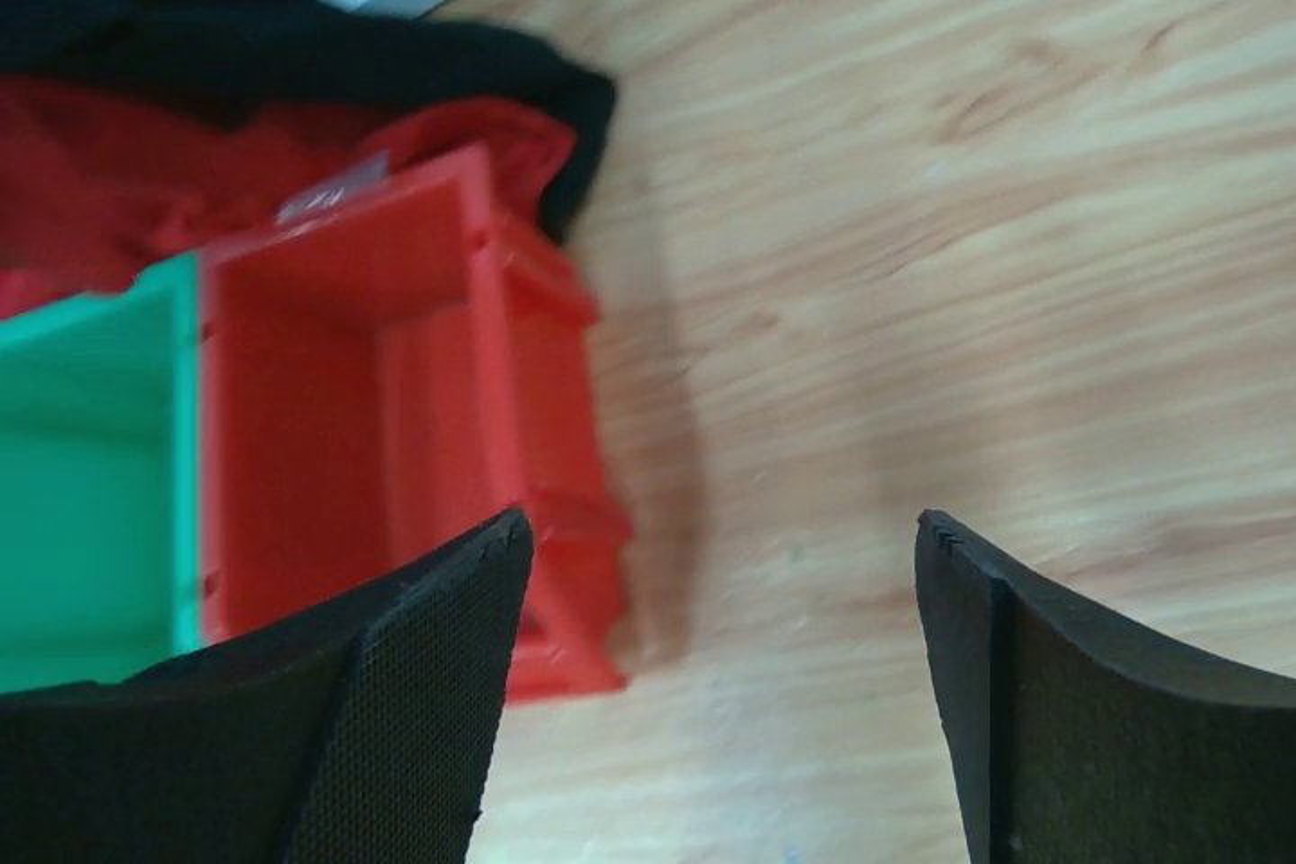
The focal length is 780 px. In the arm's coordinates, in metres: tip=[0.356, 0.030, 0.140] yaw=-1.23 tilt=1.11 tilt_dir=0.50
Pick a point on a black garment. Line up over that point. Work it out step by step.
Black garment: pixel (236, 49)
Going straight down, the gripper lands at: (849, 561)
Error right in the picture ~ -0.164 m
Error up in the picture ~ 0.149 m
Picture right, in the arm's axes = (cos(yaw), sin(yaw)) = (cos(-1.23), sin(-1.23)) = (0.334, -0.942)
Picture up, in the arm's axes = (-sin(yaw), cos(yaw)) = (0.942, 0.334)
Move = error right * picture right + error up * picture up = -0.164 * (0.334, -0.942) + 0.149 * (0.942, 0.334) = (0.086, 0.204) m
Target = tip + move = (0.356, 0.030) + (0.086, 0.204) = (0.442, 0.234) m
Length of the move = sqrt(0.086**2 + 0.204**2) = 0.221 m
Already lined up (within 0.02 m)? 0.221 >= 0.02, so no
